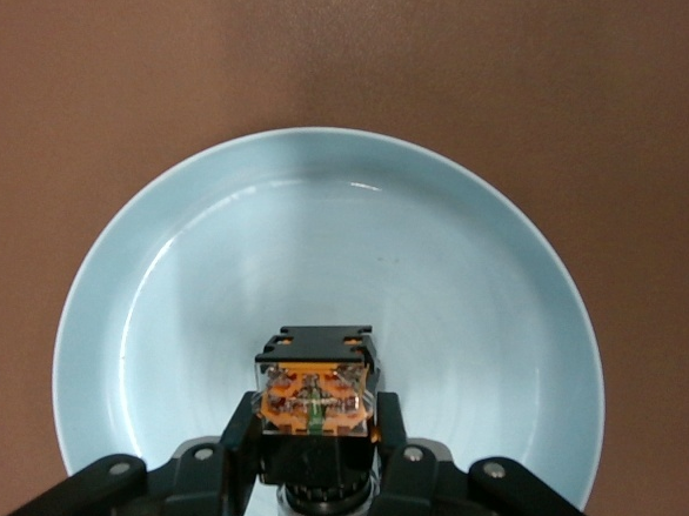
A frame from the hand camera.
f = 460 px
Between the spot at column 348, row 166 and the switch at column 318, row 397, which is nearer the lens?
the switch at column 318, row 397
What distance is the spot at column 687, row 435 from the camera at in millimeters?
160 millimetres
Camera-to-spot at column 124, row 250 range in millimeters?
158 millimetres
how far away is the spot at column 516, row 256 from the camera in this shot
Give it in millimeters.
149 millimetres
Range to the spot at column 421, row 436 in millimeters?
165 millimetres
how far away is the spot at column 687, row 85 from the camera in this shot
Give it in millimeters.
151 millimetres
